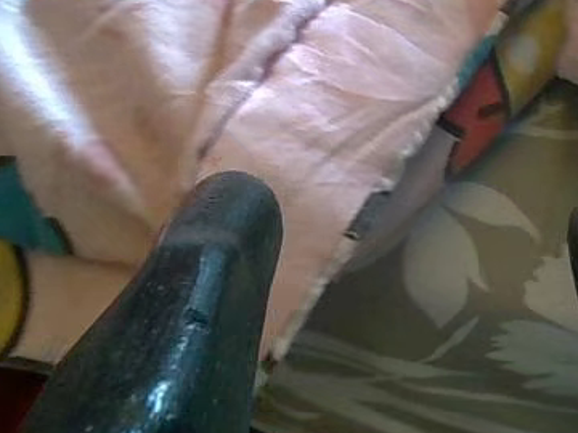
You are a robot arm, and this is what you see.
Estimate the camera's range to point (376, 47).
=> In camera coordinates, point (376, 47) has a depth of 21.3 centimeters.
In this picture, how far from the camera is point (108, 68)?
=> The depth of point (108, 68) is 25.1 centimeters.
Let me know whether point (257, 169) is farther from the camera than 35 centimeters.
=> no
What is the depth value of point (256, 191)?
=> The camera is separated from point (256, 191) by 10.0 centimeters.
